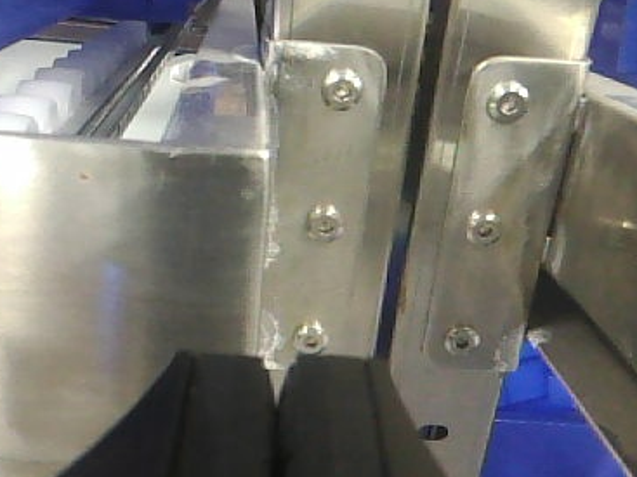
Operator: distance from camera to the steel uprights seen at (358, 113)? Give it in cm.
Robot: 28.0 centimeters.
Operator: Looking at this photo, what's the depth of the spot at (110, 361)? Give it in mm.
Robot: 167 millimeters.
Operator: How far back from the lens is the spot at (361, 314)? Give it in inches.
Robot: 12.6 inches.
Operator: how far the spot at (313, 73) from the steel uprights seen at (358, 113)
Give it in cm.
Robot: 2.0 centimeters.
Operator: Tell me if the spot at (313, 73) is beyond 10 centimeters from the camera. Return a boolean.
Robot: True
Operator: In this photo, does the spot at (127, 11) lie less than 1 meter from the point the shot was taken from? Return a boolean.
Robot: True
